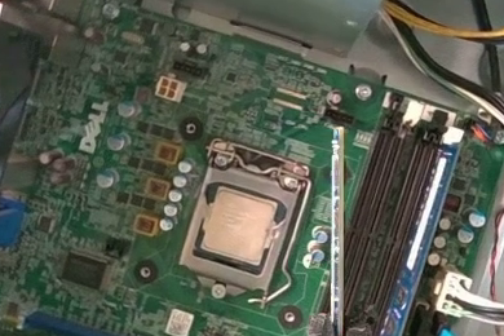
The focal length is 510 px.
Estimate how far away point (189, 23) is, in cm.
25.7
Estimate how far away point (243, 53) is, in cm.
25.7
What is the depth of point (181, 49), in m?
0.244
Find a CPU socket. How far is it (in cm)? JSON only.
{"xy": [252, 197], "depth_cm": 25.1}
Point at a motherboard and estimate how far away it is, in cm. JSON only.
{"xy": [163, 255], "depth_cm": 25.6}
